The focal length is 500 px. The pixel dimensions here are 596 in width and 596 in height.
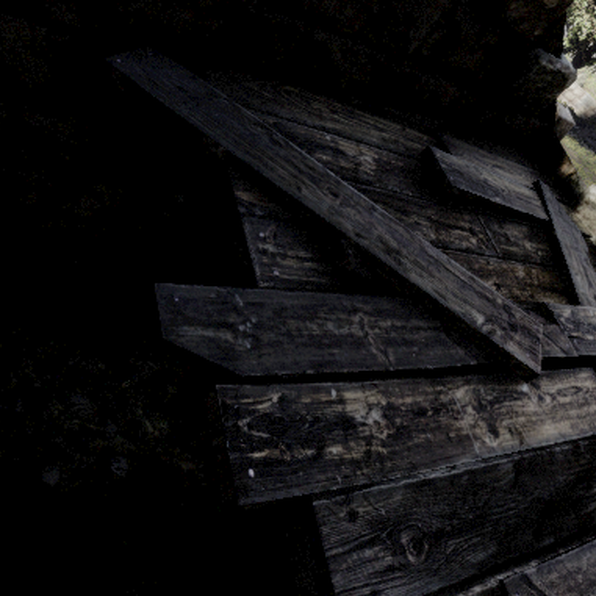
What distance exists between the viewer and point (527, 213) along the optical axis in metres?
3.79

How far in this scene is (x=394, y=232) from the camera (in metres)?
2.56

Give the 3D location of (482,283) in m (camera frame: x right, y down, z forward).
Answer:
(0.99, -0.08, 2.67)

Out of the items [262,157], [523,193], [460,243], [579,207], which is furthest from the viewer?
[579,207]

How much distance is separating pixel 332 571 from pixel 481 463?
0.92 m

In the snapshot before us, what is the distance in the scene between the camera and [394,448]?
1974 millimetres

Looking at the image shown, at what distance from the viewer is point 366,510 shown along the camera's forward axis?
5.81 ft

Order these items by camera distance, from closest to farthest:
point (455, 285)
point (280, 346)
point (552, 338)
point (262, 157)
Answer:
point (280, 346) < point (262, 157) < point (455, 285) < point (552, 338)

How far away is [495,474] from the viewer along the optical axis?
7.25 ft

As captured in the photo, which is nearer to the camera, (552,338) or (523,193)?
(552,338)

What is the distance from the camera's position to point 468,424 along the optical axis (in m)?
2.26

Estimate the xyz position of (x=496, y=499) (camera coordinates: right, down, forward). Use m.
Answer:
(0.83, 0.83, 2.13)

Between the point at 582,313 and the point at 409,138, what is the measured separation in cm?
167

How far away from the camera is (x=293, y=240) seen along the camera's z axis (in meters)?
2.31

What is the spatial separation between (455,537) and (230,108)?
214cm

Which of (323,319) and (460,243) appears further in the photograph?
(460,243)

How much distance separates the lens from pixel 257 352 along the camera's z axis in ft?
6.06

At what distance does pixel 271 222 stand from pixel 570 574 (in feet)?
6.29

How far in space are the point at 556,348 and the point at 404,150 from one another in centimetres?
160

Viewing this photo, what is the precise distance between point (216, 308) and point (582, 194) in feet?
13.4

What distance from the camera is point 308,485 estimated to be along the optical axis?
168 centimetres

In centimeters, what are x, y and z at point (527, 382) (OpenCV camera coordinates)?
(115, 42, 252)

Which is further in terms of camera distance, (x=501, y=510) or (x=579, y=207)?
(x=579, y=207)
